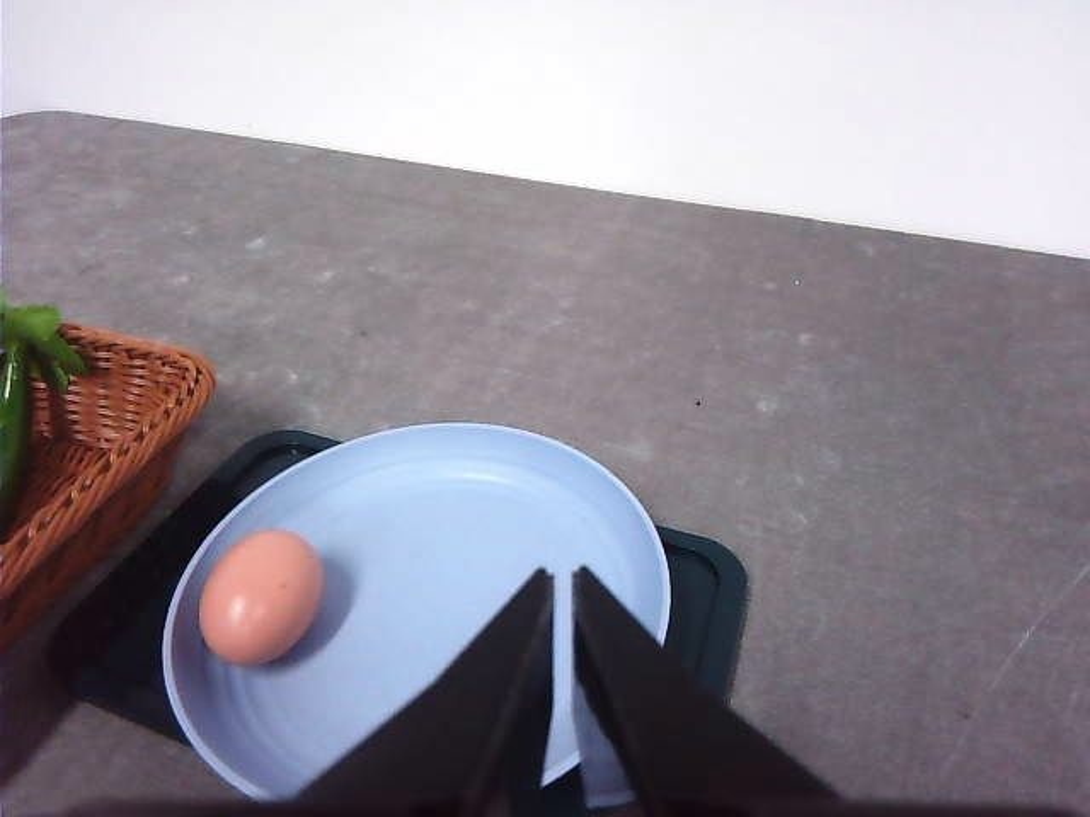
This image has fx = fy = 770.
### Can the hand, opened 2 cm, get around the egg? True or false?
false

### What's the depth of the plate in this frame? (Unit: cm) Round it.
roughly 37 cm

